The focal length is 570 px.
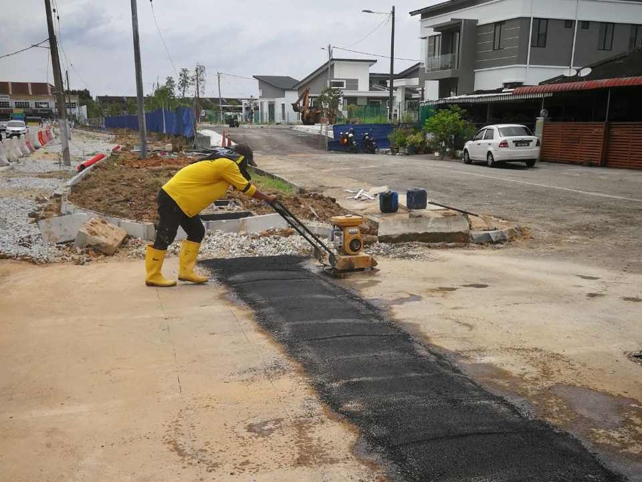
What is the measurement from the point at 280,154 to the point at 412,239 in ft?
66.0

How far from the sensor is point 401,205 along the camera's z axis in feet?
36.2

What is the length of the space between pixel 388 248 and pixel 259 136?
31575mm

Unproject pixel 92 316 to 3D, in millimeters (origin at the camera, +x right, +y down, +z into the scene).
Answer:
(-2267, 753, 5672)

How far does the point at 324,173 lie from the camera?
757 inches

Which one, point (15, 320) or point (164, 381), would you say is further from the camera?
point (15, 320)

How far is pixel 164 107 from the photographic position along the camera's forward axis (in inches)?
1864

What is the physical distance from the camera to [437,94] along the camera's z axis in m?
41.4

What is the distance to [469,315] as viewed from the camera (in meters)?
5.67

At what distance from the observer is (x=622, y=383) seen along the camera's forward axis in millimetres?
4172

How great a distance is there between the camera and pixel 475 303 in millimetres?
6074

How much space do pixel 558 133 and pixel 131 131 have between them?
38.1 meters

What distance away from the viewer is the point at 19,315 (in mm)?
5664

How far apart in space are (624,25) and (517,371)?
39.3m

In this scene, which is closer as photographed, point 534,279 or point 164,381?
point 164,381

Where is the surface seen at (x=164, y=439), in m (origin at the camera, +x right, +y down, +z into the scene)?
(-0.94, 1.19, 3.43)

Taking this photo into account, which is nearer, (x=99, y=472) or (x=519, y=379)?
(x=99, y=472)

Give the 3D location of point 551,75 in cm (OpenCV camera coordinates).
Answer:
(1426, -1020, 3538)

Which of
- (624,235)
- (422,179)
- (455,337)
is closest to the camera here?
(455,337)

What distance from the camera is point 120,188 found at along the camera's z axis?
12492 mm

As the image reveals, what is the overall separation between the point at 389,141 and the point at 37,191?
22.1 metres

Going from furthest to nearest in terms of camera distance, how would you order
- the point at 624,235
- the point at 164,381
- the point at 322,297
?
1. the point at 624,235
2. the point at 322,297
3. the point at 164,381

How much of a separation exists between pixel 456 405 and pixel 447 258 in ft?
15.4
